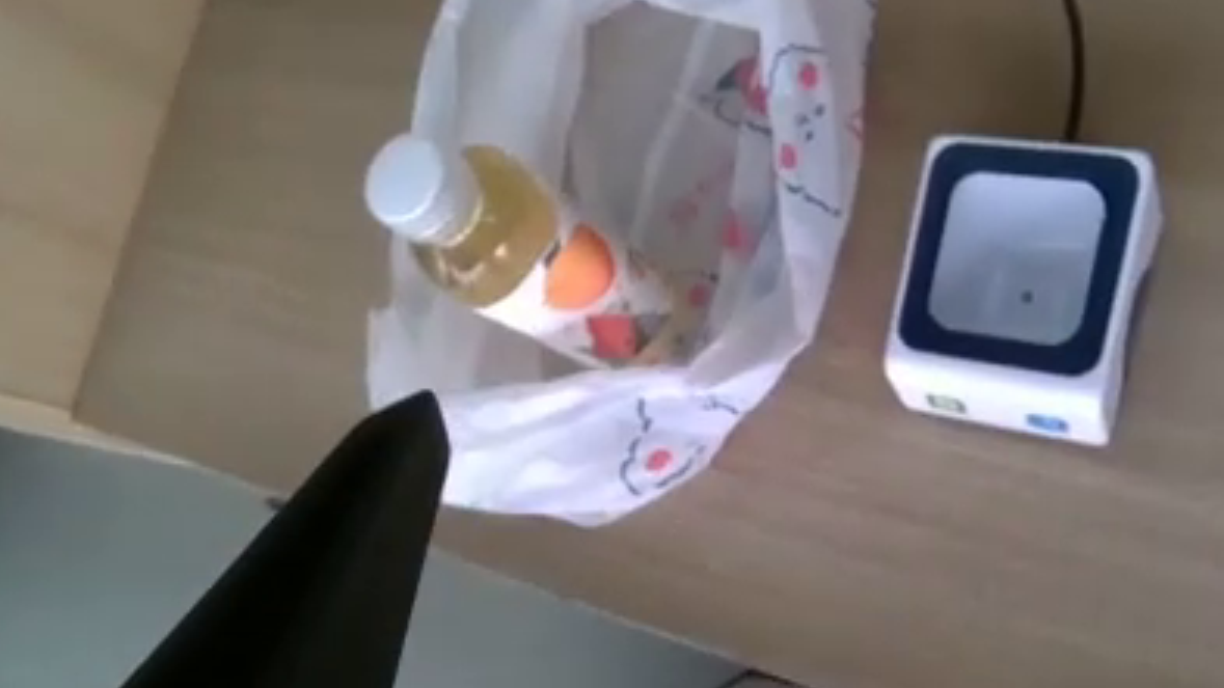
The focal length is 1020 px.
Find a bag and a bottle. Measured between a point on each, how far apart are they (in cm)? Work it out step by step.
Bag: pixel (652, 38), depth ≈ 56.3 cm
Bottle: pixel (527, 263), depth ≈ 42.6 cm
Gap in the image plane ≈ 15.8 cm
Depth gap = 56.3 − 42.6 = 13.7 cm
Straight-line distance = √(gap in the image plane² + depth gap²) = √(15.8² + 13.7²) = 20.9 cm
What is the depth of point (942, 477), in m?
0.475
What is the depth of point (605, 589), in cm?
53.1
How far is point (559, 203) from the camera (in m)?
0.437
